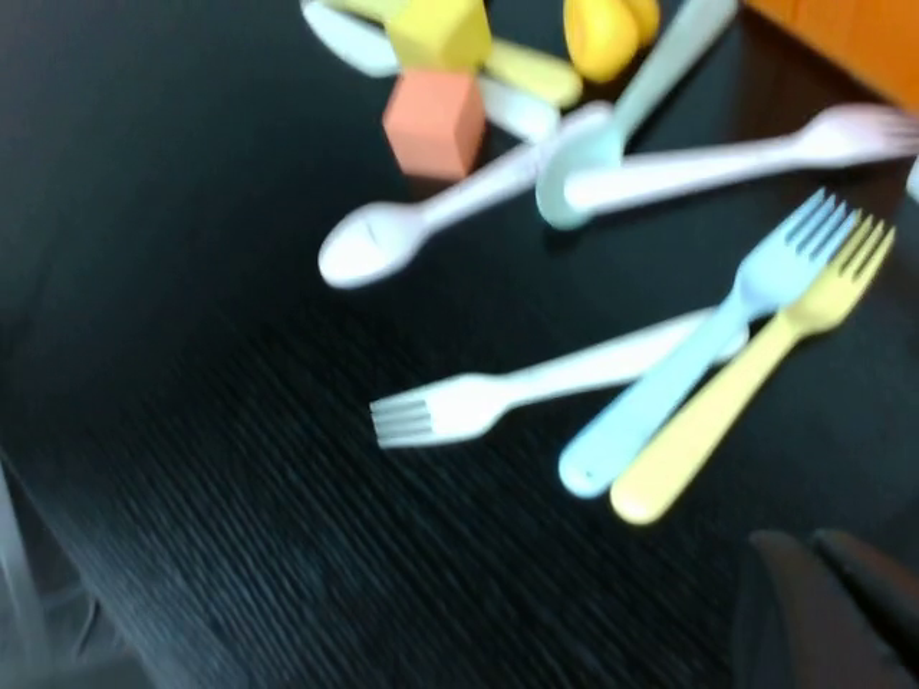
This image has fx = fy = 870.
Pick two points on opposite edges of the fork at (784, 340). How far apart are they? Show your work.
True size ≈ 17.2 cm
Edges: (621, 516), (886, 231)
Size in the image = √((886 - 621)² + (516 - 231)²) = 389 px
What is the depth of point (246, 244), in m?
0.44
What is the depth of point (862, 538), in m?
0.34
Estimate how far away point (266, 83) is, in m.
0.48
